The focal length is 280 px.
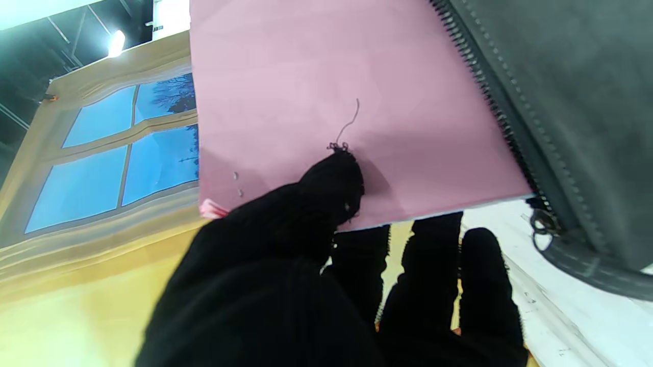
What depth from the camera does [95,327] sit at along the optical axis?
0.48 meters

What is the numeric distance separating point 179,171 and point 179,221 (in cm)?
14.8

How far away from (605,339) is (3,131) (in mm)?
3539

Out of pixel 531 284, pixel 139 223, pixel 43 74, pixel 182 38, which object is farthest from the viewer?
pixel 43 74

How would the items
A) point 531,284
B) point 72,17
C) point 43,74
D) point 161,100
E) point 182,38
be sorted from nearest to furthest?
point 531,284, point 161,100, point 182,38, point 43,74, point 72,17

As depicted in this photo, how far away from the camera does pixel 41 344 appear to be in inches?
18.62

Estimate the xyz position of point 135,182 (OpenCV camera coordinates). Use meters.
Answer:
(-0.459, -0.009, 0.672)

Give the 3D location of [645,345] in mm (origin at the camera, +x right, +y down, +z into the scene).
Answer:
(301, 150, 253)

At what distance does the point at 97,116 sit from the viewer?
837 mm

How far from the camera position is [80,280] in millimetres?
538

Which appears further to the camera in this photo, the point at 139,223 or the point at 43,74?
the point at 43,74

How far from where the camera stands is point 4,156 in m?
2.23

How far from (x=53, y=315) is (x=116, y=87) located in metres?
0.72

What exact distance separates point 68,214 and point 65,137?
307 mm

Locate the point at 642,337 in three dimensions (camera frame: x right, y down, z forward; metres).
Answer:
(0.299, 0.143, 0.253)

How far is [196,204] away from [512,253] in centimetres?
59.6

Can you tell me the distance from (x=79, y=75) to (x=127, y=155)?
1.816 feet

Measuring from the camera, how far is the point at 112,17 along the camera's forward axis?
356.3cm

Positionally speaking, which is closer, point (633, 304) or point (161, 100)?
point (633, 304)

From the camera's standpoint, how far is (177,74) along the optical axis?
3.021 ft

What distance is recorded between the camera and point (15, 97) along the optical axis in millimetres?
2281

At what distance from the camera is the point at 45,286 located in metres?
0.54

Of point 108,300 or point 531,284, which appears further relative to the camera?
point 108,300
